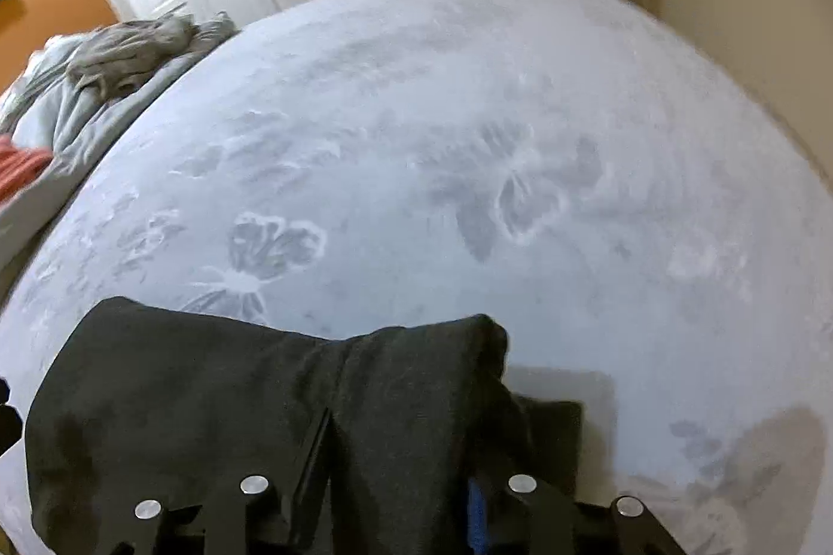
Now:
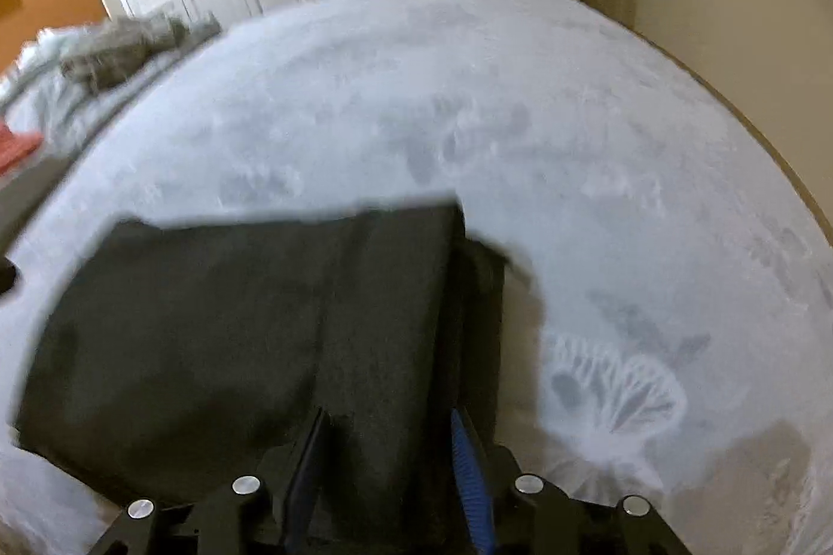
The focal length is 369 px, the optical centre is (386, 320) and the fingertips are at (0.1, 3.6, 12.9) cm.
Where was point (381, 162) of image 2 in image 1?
[423, 217]
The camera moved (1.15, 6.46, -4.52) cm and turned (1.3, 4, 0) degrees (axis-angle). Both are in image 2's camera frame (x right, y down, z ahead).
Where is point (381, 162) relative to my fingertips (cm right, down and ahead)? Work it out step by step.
In image 1: (423, 217)
Lens distortion: too large to triangulate
Depth ≈ 26.9 cm
Right of the camera ≈ -0.4 cm
Down from the camera ≈ -12.3 cm
Offset = (right, down, depth) - fingertips = (-0.4, -12.3, 26.9) - (0.1, 3.6, 12.9) = (-0.5, -15.9, 14.0) cm
Between the fingers? no
